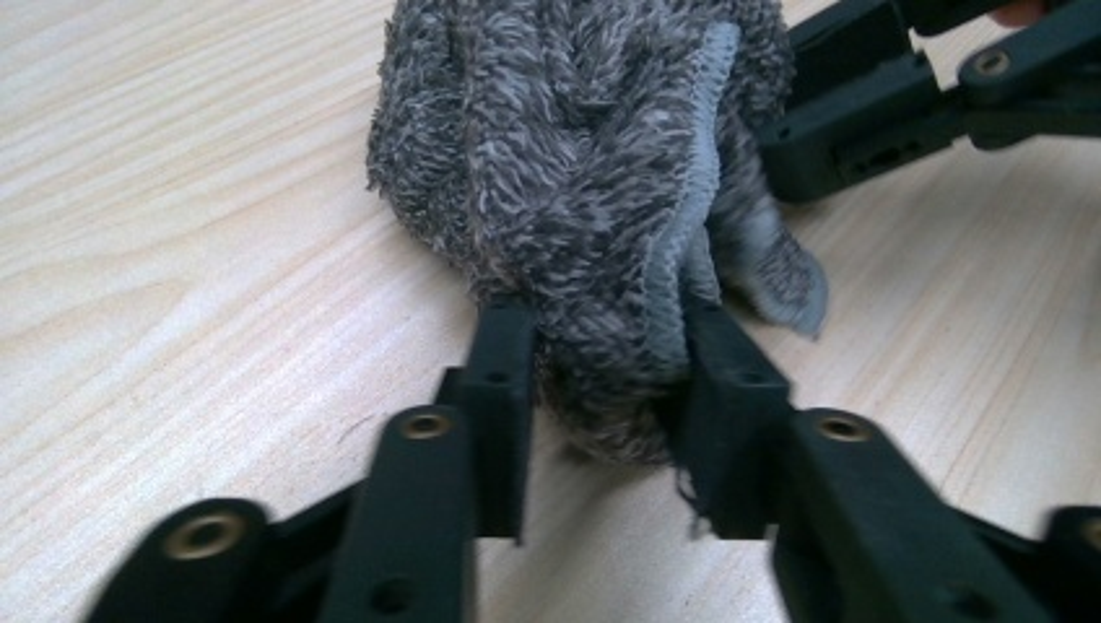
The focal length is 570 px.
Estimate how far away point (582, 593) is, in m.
0.111
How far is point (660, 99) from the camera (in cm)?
10.3
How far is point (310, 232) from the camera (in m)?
0.151
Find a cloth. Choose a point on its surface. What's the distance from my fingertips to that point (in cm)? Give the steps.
Where the fingertips would meet: pixel (598, 349), depth ≈ 11.4 cm
Cloth: pixel (585, 195), depth ≈ 9.0 cm
Forward = object depth - fingertip depth = 9.0 - 11.4 = -2.4 cm
Right of the fingertips ≈ -0.4 cm
Down from the fingertips ≈ -2.6 cm
Distance = √(forward² + right² + down²) = √((-2.4)² + (-0.4)² + (-2.6)²) = 3.6 cm
